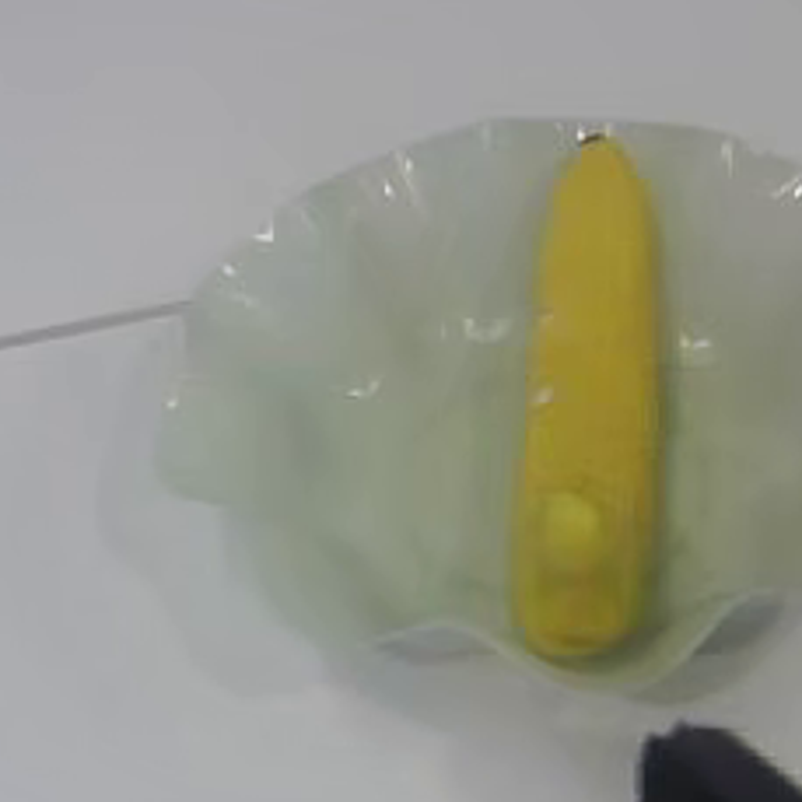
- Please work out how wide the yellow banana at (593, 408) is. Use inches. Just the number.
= 1.5
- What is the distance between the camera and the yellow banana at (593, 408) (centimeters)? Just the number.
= 47.7
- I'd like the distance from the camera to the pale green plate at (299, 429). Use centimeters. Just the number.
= 52.3
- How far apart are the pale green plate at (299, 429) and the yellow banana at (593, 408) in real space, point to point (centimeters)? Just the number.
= 9.1
